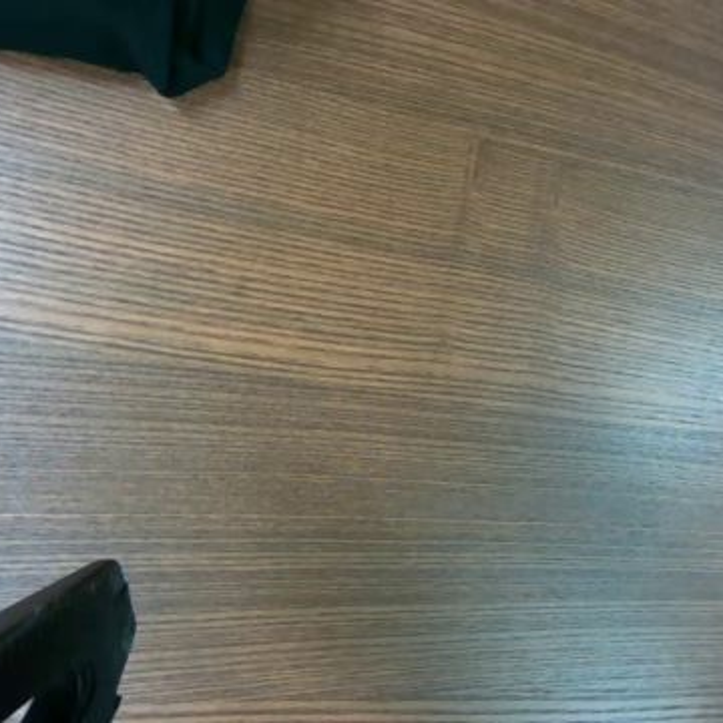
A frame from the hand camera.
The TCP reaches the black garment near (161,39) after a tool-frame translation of 0.082 metres to the left, 0.074 metres up and 0.136 metres forward.
